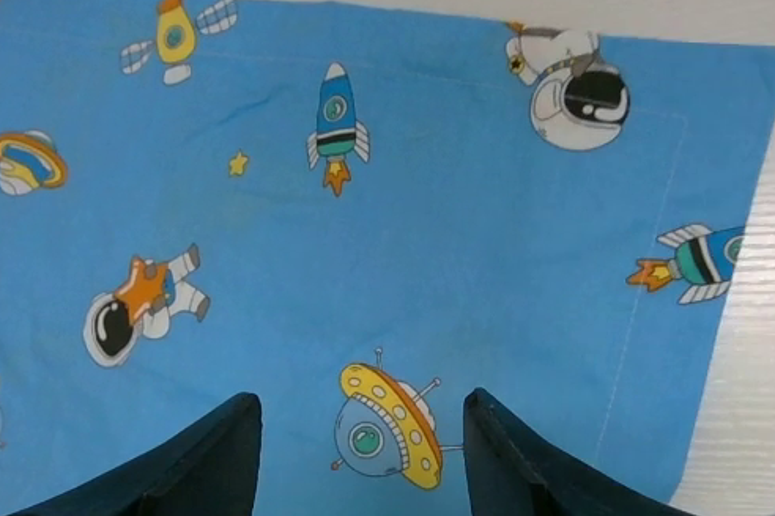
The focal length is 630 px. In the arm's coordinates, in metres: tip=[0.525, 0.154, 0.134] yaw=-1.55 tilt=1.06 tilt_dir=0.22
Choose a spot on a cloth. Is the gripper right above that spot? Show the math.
Cloth: pixel (164, 202)
Spot straight below the gripper: (456, 407)
Offset right in the image ≈ -0.136 m
Offset up in the image ≈ 0.099 m
Image right, in the arm's axes = (cos(yaw), sin(yaw)) = (cos(-1.55), sin(-1.55)) = (0.021, -1.000)
Image up, in the arm's axes = (-sin(yaw), cos(yaw)) = (1.000, 0.021)
Move = offset right · image right + offset up · image up = -0.136 · (0.021, -1.000) + 0.099 · (1.000, 0.021) = (0.096, 0.138) m
Target = tip + move = (0.525, 0.154) + (0.096, 0.138) = (0.621, 0.292) m
Length of the move = √(0.096² + 0.138²) = 0.168 m
Lined up (within 0.02 m)? 0.168 ≥ 0.02, so no
